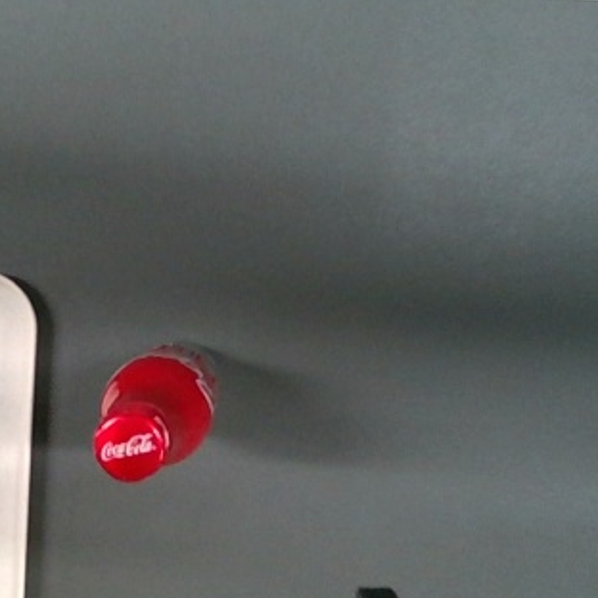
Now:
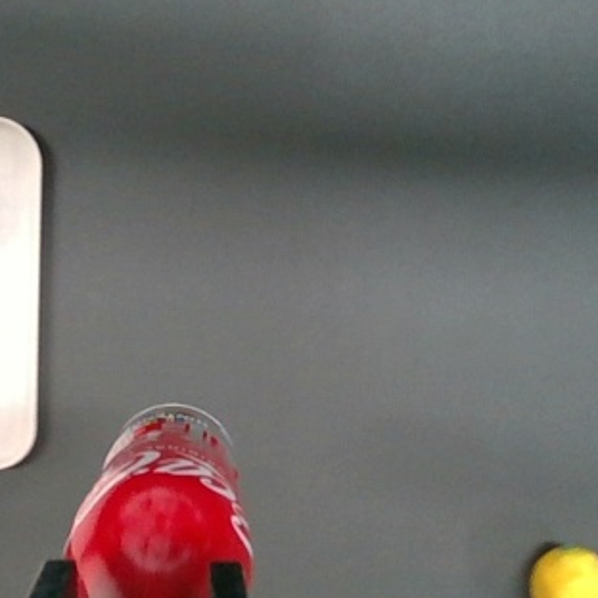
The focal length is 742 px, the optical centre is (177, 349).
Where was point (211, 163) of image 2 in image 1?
[245, 328]
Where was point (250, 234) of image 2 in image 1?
[292, 416]
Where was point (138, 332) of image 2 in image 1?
[152, 531]
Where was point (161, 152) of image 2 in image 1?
[184, 314]
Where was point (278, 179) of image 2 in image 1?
[329, 348]
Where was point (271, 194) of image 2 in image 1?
[319, 367]
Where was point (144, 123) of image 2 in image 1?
[163, 279]
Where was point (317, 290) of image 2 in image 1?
[376, 486]
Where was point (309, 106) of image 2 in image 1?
[368, 260]
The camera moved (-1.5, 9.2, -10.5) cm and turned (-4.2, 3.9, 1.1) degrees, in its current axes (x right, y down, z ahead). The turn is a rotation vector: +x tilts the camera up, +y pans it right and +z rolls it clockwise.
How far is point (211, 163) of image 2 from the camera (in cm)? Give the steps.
Same point in image 1: (245, 328)
Lens distortion: small
Corrected for the turn = (245, 328) rotated by (4.2, -3.9, -1.1) degrees = (194, 273)
Shift in y = 273 − 163 = 110 px
Pixels from centre = 273 − 349 = -76 px
Depth = (focal length × move down − pixels from centre × move ahead) ÷ shift = (742 × 9.2 − (-76) × (-10.5)) ÷ 110 = (6826.4 − 798) ÷ 110 = 6028.4 ÷ 110 = 54.8 cm
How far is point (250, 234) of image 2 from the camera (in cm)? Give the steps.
Same point in image 1: (292, 416)
Lens distortion: small
Corrected for the turn = (292, 416) rotated by (4.2, -3.9, -1.1) degrees = (241, 359)
Shift in y = 359 − 234 = 125 px
Pixels from centre = 359 − 349 = 10 px
Depth = (focal length × move down − pixels from centre × move ahead) ÷ shift = (742 × 9.2 − 10 × (-10.5)) ÷ 125 = (6826.4 − (-105)) ÷ 125 = 6931.4 ÷ 125 = 55.5 cm
